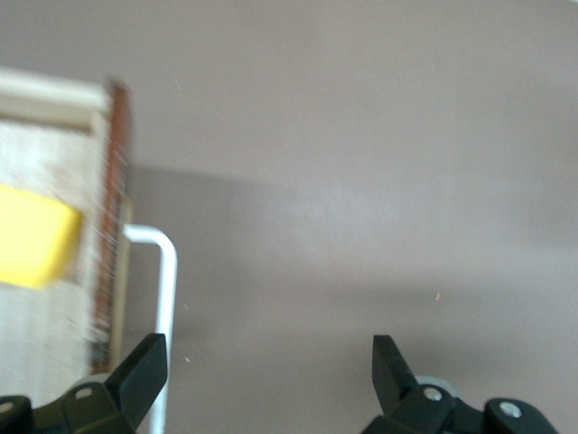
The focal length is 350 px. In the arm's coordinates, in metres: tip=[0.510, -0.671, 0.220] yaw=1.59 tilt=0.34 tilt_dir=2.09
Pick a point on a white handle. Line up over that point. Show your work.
White handle: pixel (167, 270)
Going straight down, the gripper lands at: (221, 295)
Error right in the image: about -0.055 m
Error up in the image: about 0.028 m
Image right, in the arm's axes = (cos(yaw), sin(yaw)) = (cos(1.59), sin(1.59)) = (-0.019, 1.000)
Image up, in the arm's axes = (-sin(yaw), cos(yaw)) = (-1.000, -0.019)
Move = error right * image right + error up * image up = -0.055 * (-0.019, 1.000) + 0.028 * (-1.000, -0.019) = (-0.027, -0.056) m
Target = tip + move = (0.510, -0.671) + (-0.027, -0.056) = (0.483, -0.727) m
Length of the move = sqrt((-0.027)^2 + (-0.056)^2) = 0.062 m
Lined up before moving (within 0.02 m)? 0.062 >= 0.02, so no
